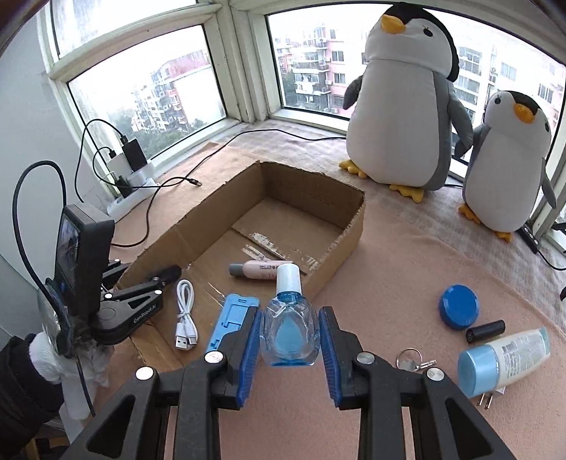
Of the surface at (x=391, y=346) and the surface at (x=143, y=172), which is a longer way from the camera? Answer: surface at (x=143, y=172)
Who is nearer to the camera, the surface at (x=172, y=338) or the surface at (x=187, y=87)? Answer: surface at (x=172, y=338)
Tell me how far into the scene the surface at (x=377, y=158) sits, measured from the camera. Give it in metres. Leave out the unit. Answer: 0.319
Estimate the distance between the camera and the surface at (x=395, y=151). Give it in metres. Leave out the unit. Answer: 0.293
i need the depth for the surface at (x=416, y=258)
Give it in metres. Leave out the unit. Answer: 0.247
